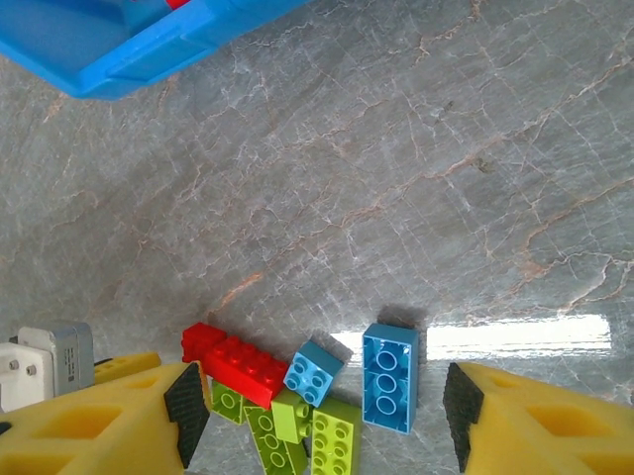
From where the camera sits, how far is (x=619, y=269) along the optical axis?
0.194m

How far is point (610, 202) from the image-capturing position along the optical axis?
0.623 feet

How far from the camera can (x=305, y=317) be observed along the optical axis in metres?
0.289

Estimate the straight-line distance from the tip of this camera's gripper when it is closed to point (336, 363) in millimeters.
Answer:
193

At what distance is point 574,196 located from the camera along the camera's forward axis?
0.644ft

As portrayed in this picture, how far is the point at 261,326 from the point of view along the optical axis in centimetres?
31.1

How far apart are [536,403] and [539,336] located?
0.173m

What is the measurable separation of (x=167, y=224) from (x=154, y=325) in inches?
4.28

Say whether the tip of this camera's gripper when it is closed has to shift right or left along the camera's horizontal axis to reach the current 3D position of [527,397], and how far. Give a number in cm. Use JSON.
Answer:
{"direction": "right", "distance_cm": 3.8}

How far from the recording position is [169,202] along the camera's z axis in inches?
12.97

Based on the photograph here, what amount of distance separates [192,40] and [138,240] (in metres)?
0.202

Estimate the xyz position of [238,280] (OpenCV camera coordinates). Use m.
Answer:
(-0.067, 0.037, 0.312)

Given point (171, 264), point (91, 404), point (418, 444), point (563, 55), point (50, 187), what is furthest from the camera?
point (50, 187)

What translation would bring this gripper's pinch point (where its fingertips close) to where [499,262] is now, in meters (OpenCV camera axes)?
(0.101, -0.019, 0.126)

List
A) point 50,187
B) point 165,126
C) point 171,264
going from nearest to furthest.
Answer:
point 165,126
point 171,264
point 50,187

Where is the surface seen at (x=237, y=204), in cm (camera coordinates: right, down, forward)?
(-6.4, -2.3, 29.6)

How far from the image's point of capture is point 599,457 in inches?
2.23

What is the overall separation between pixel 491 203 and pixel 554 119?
51mm

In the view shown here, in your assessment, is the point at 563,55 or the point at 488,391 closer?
the point at 488,391

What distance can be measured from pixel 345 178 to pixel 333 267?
0.205 feet

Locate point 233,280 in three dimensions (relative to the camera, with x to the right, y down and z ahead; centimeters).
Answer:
(-7.1, 3.8, 31.4)

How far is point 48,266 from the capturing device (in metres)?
0.441

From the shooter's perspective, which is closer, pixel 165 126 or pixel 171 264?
pixel 165 126

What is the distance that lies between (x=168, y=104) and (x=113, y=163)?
0.091 meters

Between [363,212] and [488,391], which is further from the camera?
[363,212]

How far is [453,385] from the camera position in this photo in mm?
89

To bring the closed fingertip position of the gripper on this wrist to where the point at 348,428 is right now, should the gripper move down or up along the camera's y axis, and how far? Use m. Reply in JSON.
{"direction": "down", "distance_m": 0.102}
